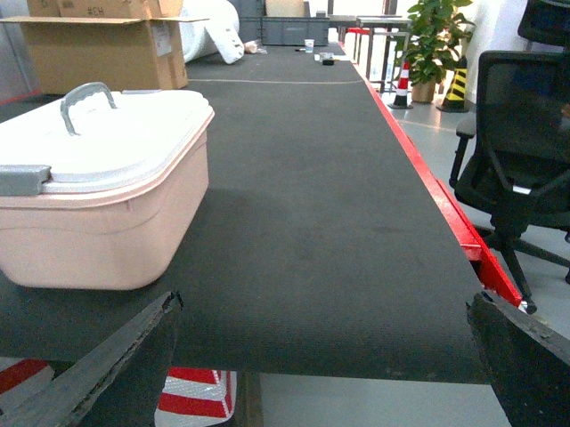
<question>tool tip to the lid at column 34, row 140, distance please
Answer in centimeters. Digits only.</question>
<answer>42.8</answer>
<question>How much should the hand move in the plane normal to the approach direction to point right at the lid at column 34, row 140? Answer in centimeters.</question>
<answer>left 29.5, down 4.9</answer>
